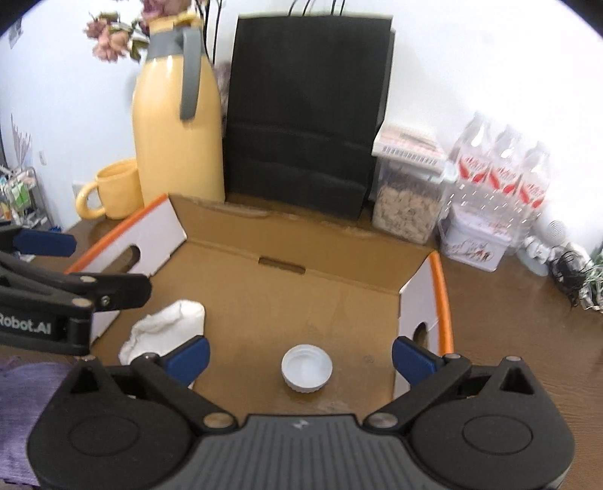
1. As seen in the photo, which lies farther from the camera: the point at (435, 393) or the point at (421, 135)?
point at (421, 135)
2. How far does the point at (435, 393) sit from the point at (350, 201) (m)?
0.389
3. Checking: how far is the point at (107, 251) from my camera right now (m)?
0.238
4. quick q: the point at (350, 201) under 0.19 m from the cam?
No
